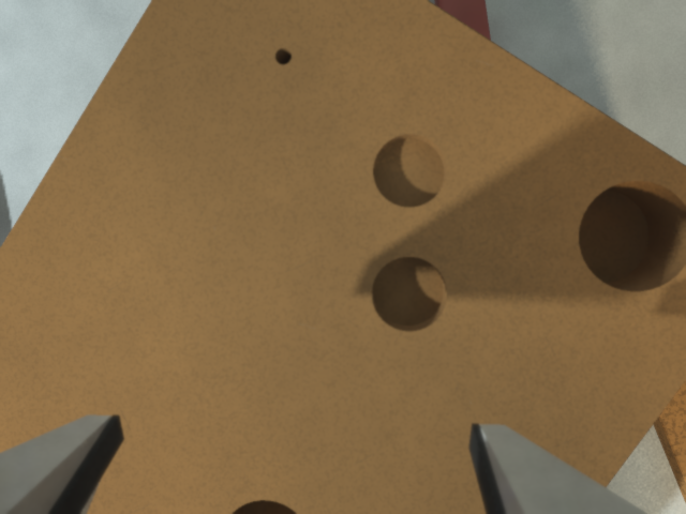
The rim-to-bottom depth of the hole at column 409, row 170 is 0.6 cm.
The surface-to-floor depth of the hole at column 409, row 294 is 1.0 cm.
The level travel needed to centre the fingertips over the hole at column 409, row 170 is 6.6 cm.
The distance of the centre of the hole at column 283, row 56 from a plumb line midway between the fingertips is 9.4 cm.
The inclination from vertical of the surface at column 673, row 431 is 90°.
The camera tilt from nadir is 5°.
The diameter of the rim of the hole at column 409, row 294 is 2.1 cm.
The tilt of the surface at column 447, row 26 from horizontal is 0°.
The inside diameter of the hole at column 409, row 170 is 2.1 cm.
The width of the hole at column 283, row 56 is 0.5 cm.
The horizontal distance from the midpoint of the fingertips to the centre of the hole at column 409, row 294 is 3.6 cm.
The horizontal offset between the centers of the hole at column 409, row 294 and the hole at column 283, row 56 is 7.7 cm.
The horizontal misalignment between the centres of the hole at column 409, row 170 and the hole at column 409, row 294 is 3.5 cm.
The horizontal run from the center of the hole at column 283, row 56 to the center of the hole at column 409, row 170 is 4.9 cm.
